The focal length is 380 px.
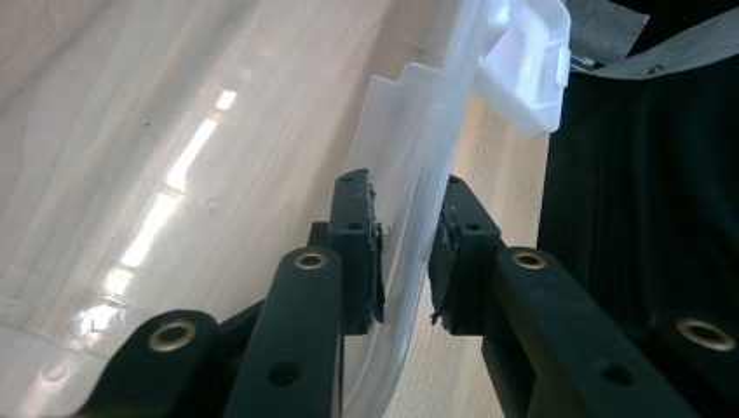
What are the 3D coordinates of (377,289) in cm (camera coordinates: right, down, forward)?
(0.2, 1.9, 9.0)

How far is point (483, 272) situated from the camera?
0.084 m

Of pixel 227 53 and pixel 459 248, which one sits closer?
pixel 459 248

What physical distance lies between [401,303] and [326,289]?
29 millimetres

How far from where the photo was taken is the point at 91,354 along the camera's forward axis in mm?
142

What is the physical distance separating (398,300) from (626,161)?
22.0 centimetres

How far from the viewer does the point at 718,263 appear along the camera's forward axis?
0.597 ft

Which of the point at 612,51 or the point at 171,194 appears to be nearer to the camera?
the point at 171,194

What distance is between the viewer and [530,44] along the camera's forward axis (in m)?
0.156

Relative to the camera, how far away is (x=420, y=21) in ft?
0.804

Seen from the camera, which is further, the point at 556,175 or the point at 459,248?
the point at 556,175

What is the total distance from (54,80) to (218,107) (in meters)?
0.076

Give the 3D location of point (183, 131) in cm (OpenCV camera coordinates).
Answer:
(-9.1, -3.8, 18.4)

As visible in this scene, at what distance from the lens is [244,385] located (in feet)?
0.160

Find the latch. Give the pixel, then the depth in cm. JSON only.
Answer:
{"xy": [527, 65], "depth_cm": 15.0}

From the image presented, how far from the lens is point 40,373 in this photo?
0.449 feet

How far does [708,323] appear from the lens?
6.0cm

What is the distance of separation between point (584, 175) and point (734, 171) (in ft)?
0.240
